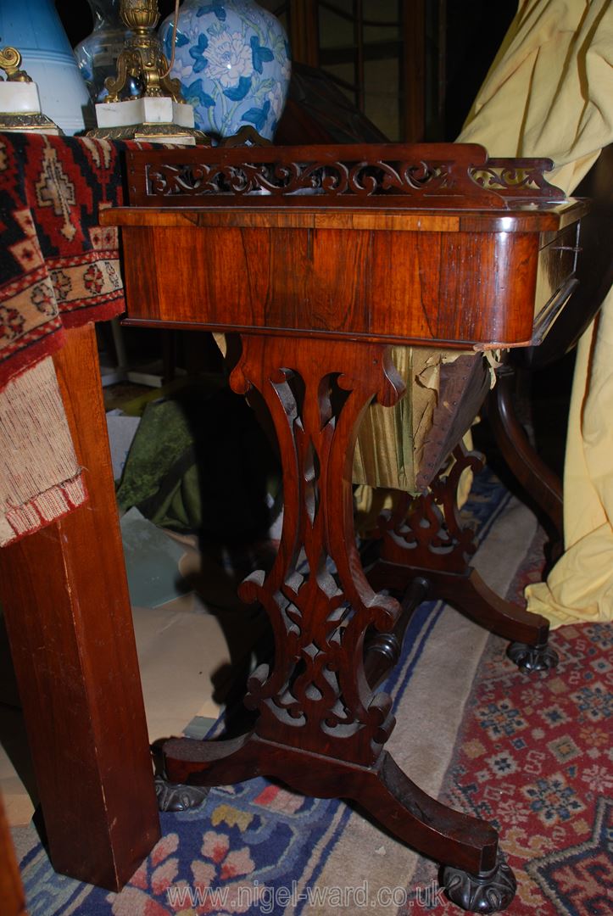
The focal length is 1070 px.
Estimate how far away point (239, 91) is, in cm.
123.1
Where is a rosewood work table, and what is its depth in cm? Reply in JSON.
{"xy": [318, 387], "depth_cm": 106.3}
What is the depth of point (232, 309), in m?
1.031
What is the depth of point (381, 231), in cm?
94.6
